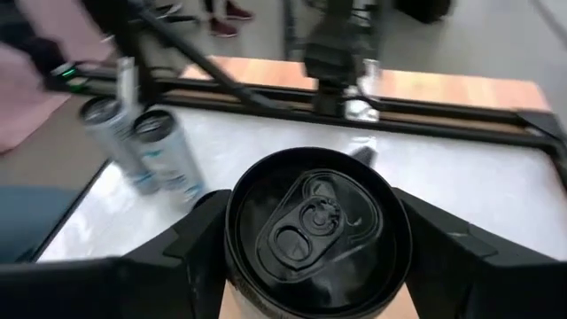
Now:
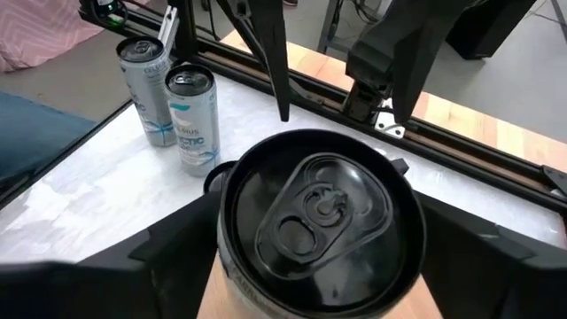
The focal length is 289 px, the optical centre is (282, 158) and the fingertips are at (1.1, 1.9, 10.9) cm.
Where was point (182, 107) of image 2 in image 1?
[154, 153]
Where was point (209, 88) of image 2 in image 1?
[173, 128]
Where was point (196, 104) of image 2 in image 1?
[167, 146]
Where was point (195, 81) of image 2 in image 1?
[161, 124]
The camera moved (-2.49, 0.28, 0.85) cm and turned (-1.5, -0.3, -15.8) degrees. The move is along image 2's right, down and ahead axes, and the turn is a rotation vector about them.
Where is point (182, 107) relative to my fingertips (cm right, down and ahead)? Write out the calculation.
Same point in image 1: (154, 153)
Lens distortion: small
Without the rotation = (154, 153) rotated by (1.5, 0.3, 15.8) degrees = (163, 111)
Parallax in x = 163 - 182 = -19 px
Pixels from centre = 163 - 282 = -119 px
Depth = (focal length * move right - pixels from centre * move ahead) / parallax = (289 * (-2.49) - (-119) * 0.85) / (-19) = (-719.61 - (-101.15)) / (-19) = -618.46 / (-19) = 32.6 cm
Right of the camera = (x - centre x) * depth / focal length = (182 - 282) * 32.6 / 289 = -11.3 cm
Down from the camera = (y - centre y) * depth / focal length = (107 - 158) * 32.6 / 289 = -5.8 cm
Offset = (right, down, depth) - fingertips = (-11.3, -5.8, 32.6) - (1.1, 1.9, 10.9) = (-12.4, -7.7, 21.7) cm
Would the fingertips close on that exact spot? no
